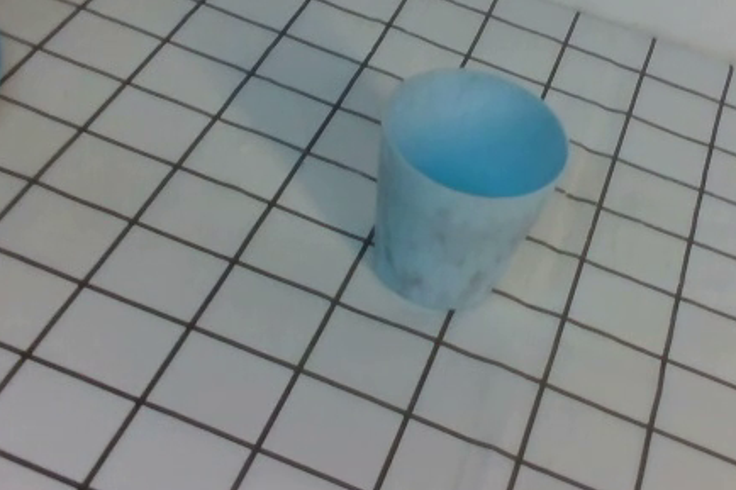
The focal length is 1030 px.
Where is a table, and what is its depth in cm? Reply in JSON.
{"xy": [226, 378], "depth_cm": 41.2}
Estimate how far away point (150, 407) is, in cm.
39.6
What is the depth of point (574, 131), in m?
0.561
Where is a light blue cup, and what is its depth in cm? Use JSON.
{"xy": [462, 197], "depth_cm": 38.6}
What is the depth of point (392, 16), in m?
0.595
